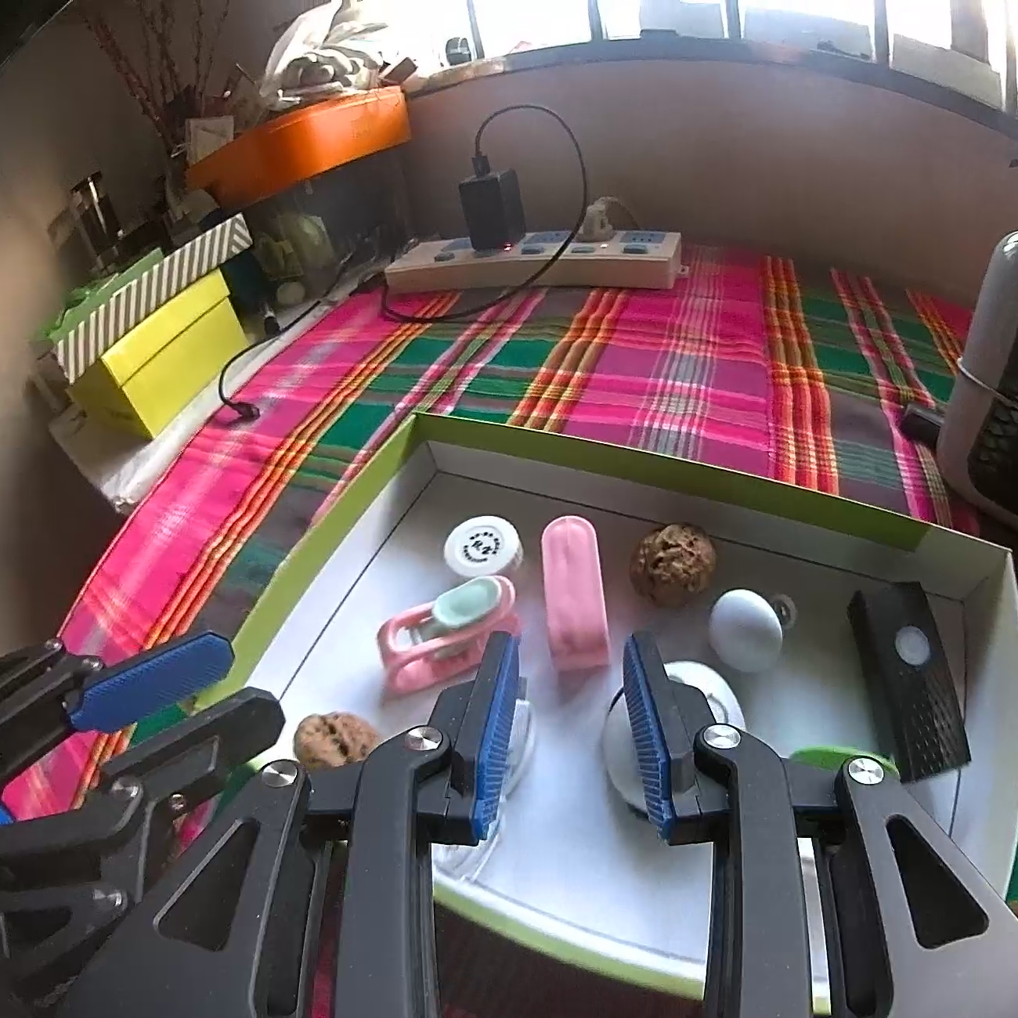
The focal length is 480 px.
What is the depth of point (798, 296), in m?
0.310
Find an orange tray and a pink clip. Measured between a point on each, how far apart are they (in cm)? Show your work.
Orange tray: at (279, 160), depth ~ 29.7 cm
Pink clip: at (571, 553), depth ~ 15.0 cm
Gap across the image ~ 44.6 cm
Depth gap = 29.7 - 15.0 = 14.7 cm
Total distance = sqrt(gap across the image**2 + depth gap**2) = sqrt(44.6**2 + 14.7**2) = 47.0 cm
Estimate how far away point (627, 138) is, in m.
0.355
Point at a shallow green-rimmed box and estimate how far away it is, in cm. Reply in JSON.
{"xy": [579, 882], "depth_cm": 10.8}
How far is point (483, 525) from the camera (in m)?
0.169
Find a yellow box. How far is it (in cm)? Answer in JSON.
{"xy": [171, 355], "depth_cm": 30.2}
